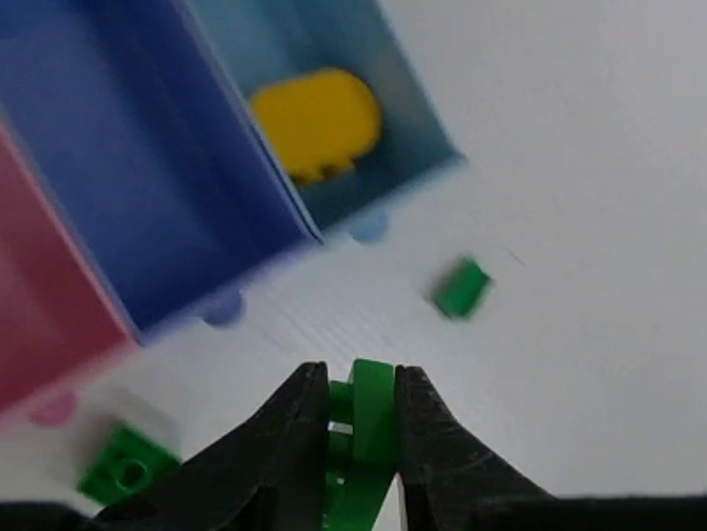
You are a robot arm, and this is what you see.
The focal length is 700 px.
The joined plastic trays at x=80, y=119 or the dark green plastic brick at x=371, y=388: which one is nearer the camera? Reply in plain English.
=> The joined plastic trays at x=80, y=119 and the dark green plastic brick at x=371, y=388 differ in depth, and the closer of them is the dark green plastic brick.
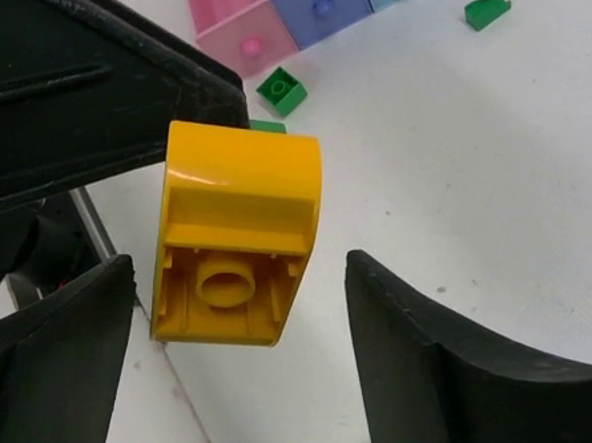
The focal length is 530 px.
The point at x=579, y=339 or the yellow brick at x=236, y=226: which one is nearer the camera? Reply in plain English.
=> The point at x=579, y=339 and the yellow brick at x=236, y=226 differ in depth, and the closer of them is the yellow brick at x=236, y=226.
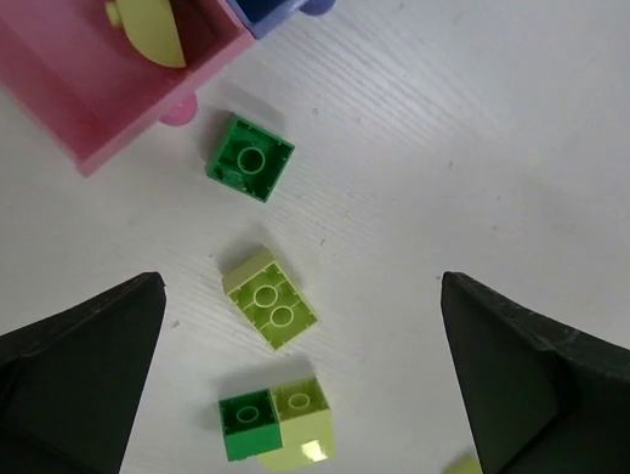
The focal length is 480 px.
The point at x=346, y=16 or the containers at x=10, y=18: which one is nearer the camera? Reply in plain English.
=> The point at x=346, y=16 and the containers at x=10, y=18 differ in depth, and the closer of them is the containers at x=10, y=18.
